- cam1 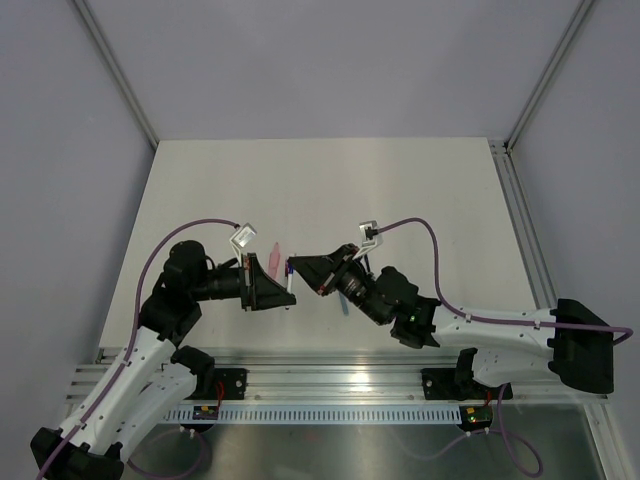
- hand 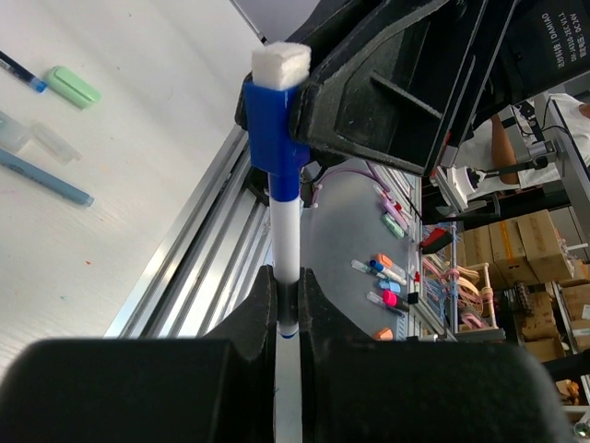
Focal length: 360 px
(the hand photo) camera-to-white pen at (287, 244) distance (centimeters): 11.5
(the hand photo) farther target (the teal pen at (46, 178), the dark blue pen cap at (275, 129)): teal pen
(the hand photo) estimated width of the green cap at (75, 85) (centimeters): 2.5
